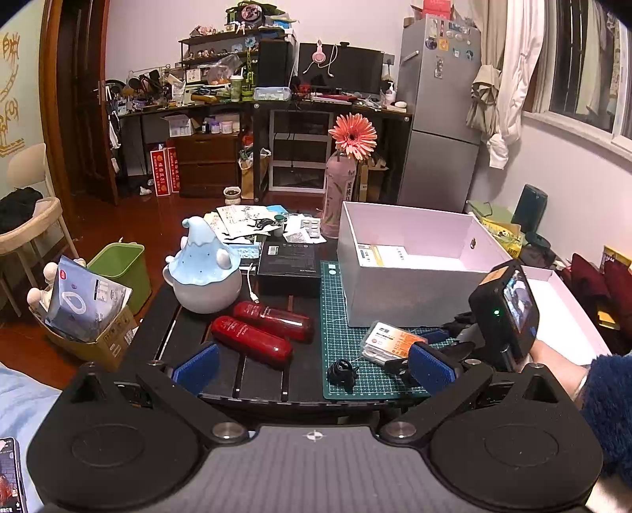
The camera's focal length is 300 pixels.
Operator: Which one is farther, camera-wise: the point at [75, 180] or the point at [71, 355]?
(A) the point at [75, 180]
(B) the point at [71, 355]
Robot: (A) the point at [75, 180]
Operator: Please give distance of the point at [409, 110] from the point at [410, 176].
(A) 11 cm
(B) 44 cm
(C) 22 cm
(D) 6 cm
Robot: (B) 44 cm
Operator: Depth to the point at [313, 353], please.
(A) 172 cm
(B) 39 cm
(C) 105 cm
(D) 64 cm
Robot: (B) 39 cm
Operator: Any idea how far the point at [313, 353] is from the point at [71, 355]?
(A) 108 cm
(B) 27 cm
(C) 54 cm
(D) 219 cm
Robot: (A) 108 cm
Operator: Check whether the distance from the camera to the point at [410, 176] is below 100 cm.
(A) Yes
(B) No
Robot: (B) No
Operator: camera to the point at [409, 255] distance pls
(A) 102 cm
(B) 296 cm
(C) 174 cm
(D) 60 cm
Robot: (D) 60 cm
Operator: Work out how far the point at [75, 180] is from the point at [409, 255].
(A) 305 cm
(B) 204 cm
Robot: (A) 305 cm
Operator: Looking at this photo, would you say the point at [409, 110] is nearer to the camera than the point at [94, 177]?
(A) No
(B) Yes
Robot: (B) Yes
